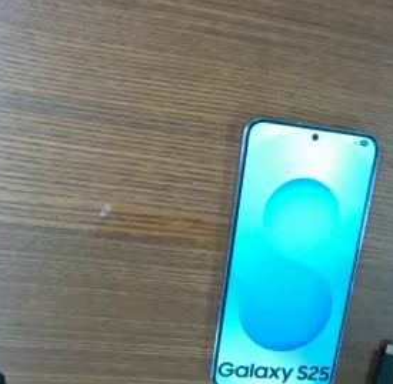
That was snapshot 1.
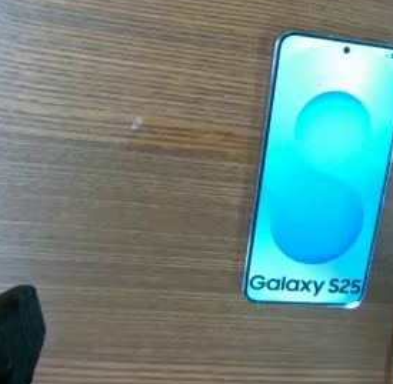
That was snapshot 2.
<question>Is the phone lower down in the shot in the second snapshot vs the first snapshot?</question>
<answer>No</answer>
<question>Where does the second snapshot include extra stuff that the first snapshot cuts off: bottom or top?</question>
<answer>Bottom</answer>
